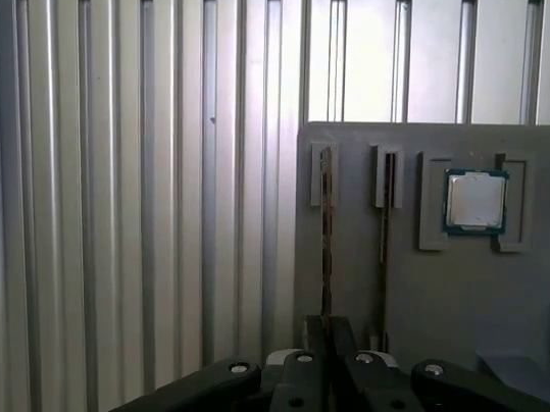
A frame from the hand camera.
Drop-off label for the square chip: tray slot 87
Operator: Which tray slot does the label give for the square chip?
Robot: Slot 87
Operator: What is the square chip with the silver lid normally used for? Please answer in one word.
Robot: Computing
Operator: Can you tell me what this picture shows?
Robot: A black robotic gripper is in front of a grey holder with a square silver-topped chip and two thin upright boards, against a ridged metallic background.
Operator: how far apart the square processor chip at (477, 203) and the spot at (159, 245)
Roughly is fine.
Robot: 195 mm
